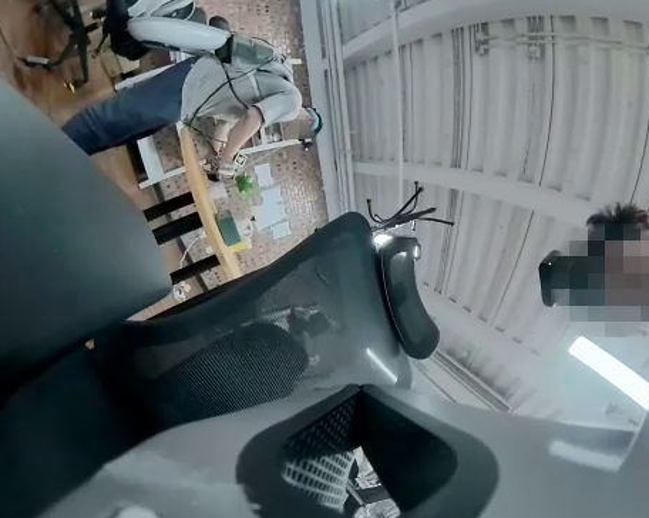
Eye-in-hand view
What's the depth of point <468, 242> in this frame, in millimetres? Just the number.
1977
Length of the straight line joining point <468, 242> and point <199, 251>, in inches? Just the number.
125.9
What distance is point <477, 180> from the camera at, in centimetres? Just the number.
150.9
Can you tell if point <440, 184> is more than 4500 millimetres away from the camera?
no
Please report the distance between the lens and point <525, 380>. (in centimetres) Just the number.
156.9
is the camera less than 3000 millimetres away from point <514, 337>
yes
